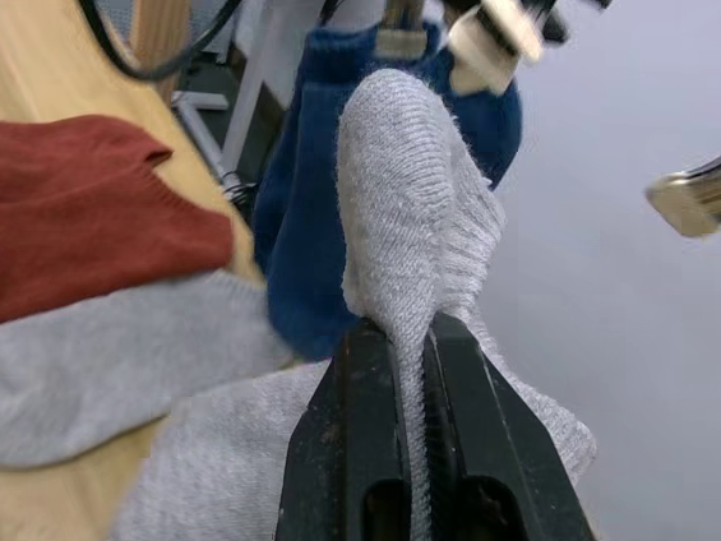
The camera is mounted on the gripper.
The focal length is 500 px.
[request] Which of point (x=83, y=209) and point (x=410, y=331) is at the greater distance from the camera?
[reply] point (x=83, y=209)
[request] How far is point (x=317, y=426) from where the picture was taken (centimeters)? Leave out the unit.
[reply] 6.9
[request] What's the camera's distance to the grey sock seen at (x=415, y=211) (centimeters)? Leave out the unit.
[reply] 8.8
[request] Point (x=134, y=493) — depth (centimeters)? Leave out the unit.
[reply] 10.8
